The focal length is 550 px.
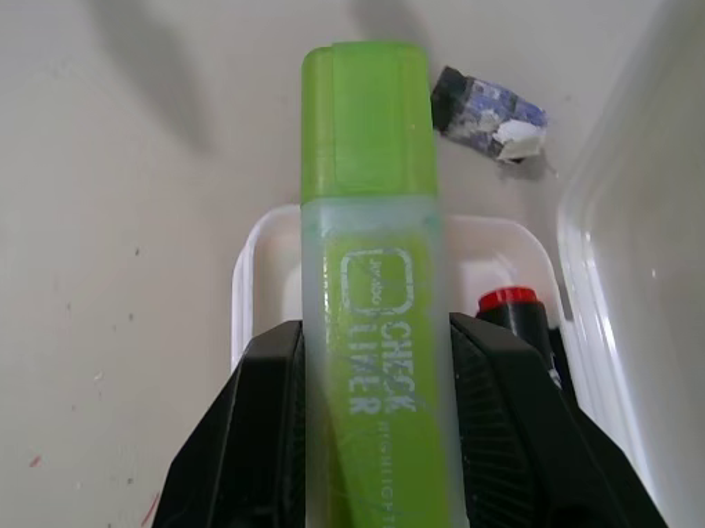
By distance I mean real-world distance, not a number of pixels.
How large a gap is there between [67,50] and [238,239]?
77mm

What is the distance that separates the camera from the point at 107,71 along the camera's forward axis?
0.159 m

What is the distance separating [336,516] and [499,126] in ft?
0.452

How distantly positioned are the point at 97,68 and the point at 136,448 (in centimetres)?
10.9

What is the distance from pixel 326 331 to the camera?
0.086m

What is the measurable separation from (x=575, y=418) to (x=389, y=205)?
0.044 metres

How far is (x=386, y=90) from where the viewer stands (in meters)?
0.101

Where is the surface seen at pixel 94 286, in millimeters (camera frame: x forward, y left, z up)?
(135, 66, -6)

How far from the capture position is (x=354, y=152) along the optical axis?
3.79 inches

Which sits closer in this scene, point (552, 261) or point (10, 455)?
point (10, 455)

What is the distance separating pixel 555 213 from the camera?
0.180 meters

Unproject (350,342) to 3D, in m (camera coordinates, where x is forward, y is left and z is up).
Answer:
(0.084, 0.000, -0.012)

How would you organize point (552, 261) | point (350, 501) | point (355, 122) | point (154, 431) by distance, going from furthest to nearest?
point (552, 261) → point (154, 431) → point (355, 122) → point (350, 501)

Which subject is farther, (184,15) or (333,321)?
(184,15)

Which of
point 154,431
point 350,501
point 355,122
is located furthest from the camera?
point 154,431

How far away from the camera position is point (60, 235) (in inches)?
5.42

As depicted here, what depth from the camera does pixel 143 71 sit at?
0.162 meters

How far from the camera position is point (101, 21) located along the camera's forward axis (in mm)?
164

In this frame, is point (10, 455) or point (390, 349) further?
point (10, 455)

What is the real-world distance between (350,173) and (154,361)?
0.073 m

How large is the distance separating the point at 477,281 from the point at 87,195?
111 mm

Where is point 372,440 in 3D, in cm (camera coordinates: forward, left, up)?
(7.9, -0.3, -2.6)

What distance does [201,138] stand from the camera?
0.518 feet
